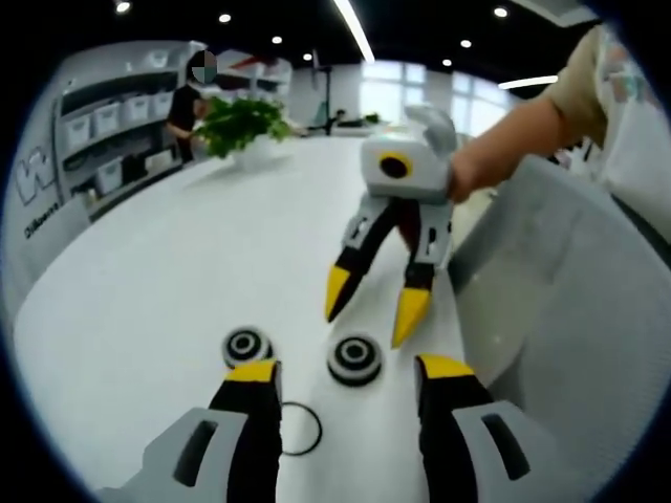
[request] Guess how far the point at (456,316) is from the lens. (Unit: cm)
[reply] 21 centimetres
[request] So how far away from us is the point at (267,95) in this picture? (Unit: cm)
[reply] 303 centimetres
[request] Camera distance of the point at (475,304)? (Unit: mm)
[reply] 245 millimetres
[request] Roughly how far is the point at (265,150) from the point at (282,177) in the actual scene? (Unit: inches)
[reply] 9 inches
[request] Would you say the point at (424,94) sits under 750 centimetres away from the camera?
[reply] yes
